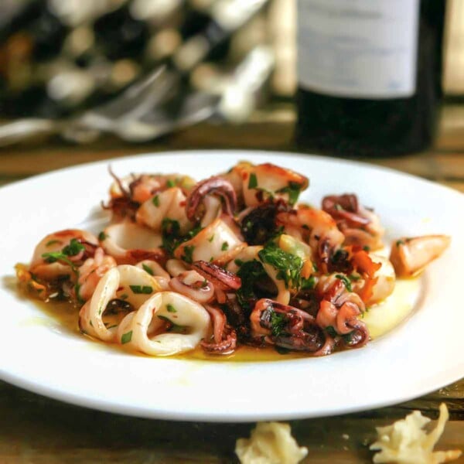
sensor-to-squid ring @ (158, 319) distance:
55.3 centimeters
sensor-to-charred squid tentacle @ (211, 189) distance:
59.9 centimeters
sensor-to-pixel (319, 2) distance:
79.5 centimeters
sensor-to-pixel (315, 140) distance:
84.8 centimeters
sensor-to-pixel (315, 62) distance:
81.9 centimeters
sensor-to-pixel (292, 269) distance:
55.0 centimeters
